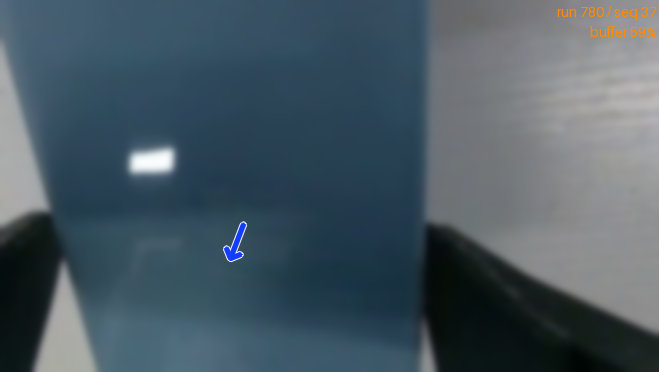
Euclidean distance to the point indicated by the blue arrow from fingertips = 13 mm
